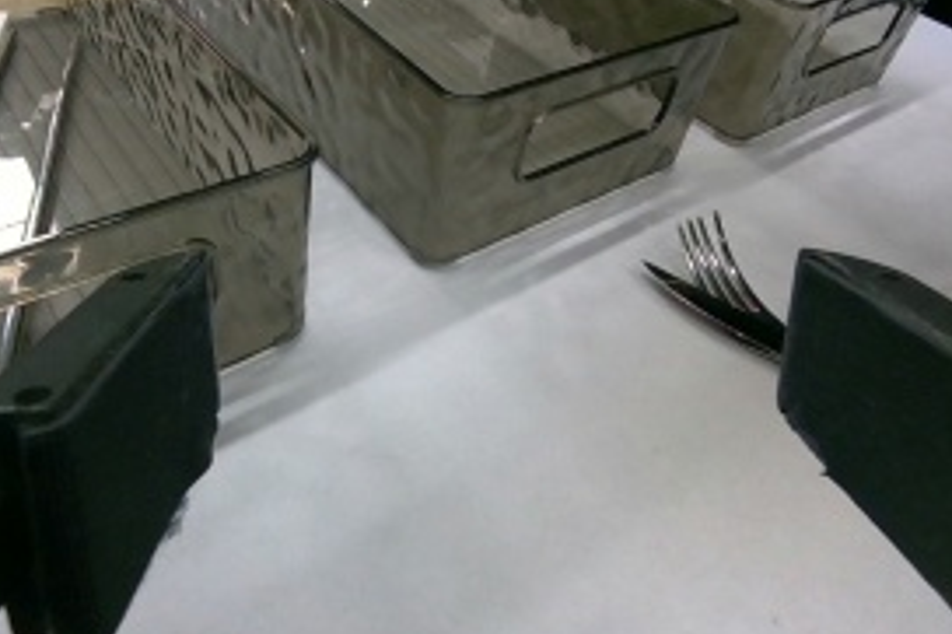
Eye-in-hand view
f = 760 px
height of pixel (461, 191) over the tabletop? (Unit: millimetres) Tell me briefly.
Its height is 37mm.
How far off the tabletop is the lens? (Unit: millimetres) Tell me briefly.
It's 202mm up.
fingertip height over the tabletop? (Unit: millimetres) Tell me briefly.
I'd estimate 122mm.
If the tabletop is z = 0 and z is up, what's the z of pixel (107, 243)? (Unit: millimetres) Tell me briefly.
Its height is 71mm.
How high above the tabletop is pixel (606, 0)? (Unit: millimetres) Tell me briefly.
It's 53mm up.
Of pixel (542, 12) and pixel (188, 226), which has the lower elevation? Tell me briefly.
It's pixel (542, 12).
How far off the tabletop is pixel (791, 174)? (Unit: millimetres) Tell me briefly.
It's 0mm up.
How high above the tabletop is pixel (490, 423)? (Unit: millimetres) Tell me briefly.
Its height is 0mm.
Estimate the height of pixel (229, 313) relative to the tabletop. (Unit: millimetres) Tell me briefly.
It's 27mm up.
